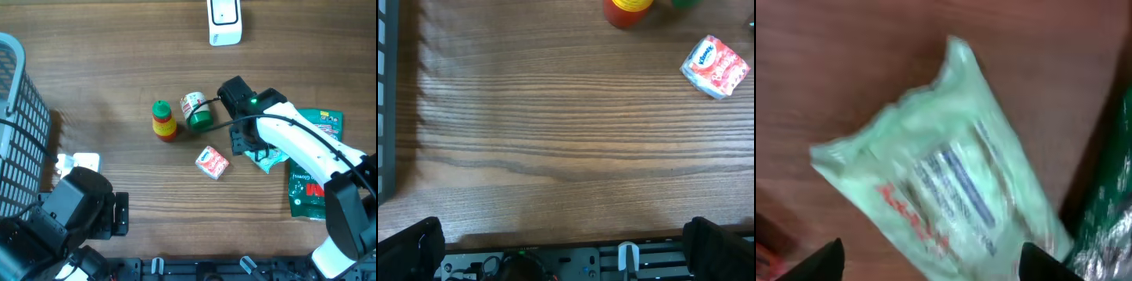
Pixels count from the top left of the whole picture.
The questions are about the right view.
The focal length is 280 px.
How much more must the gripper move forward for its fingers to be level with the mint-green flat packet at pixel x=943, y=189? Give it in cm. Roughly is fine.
3

